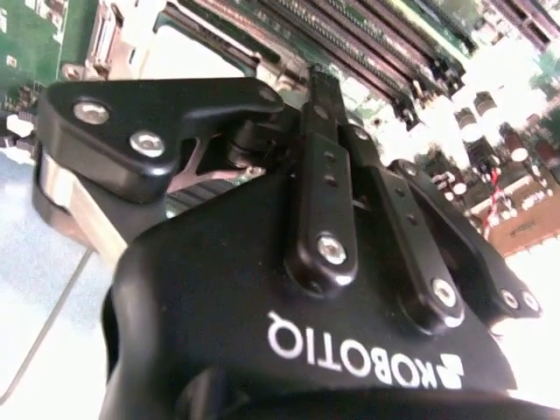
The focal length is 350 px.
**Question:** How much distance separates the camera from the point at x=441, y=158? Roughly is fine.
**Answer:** 17 cm

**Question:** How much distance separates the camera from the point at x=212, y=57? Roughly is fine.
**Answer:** 14 cm

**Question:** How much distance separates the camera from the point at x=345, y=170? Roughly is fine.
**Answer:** 9 cm

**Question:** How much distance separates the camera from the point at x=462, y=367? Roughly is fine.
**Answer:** 6 cm

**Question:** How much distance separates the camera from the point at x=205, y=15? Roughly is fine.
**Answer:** 13 cm

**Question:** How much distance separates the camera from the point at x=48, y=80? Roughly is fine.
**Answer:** 16 cm

